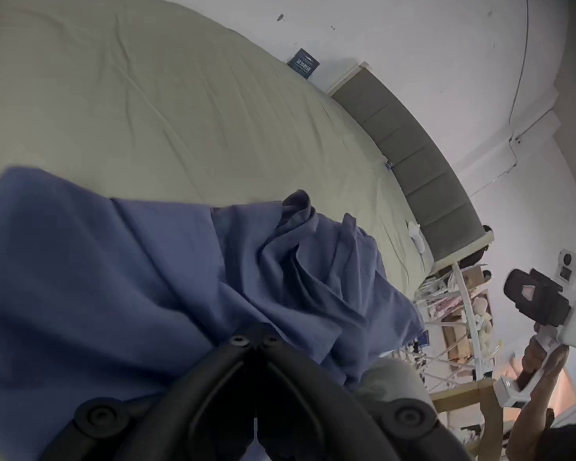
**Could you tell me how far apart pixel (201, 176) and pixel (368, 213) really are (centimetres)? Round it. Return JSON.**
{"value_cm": 41}

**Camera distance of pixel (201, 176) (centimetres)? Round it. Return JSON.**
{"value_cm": 17}

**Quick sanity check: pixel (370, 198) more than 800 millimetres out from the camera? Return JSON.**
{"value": false}

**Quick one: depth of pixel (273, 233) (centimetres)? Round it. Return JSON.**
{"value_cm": 17}

